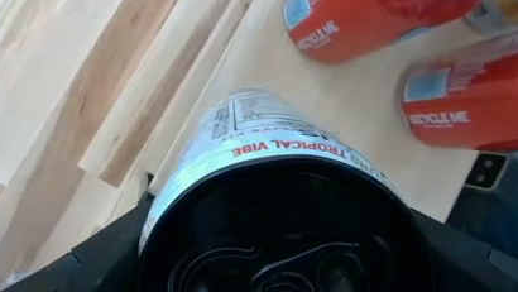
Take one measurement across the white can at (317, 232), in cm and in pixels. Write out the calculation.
Physical span ≈ 5.4 cm
Edges: (142, 232), (421, 232)
Apparent span = 421 - 142 = 279 px
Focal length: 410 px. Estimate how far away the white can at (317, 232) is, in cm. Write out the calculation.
Depth = focal length × physical span / apparent span = 410 × 5.4 / 279 = 7.9 cm
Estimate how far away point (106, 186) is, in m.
0.392
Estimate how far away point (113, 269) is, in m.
0.071
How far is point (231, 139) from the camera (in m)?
0.091
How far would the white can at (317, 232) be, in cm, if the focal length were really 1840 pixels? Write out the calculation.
Depth = focal length × physical span / apparent span = 1840 × 5.4 / 279 = 35.6 cm
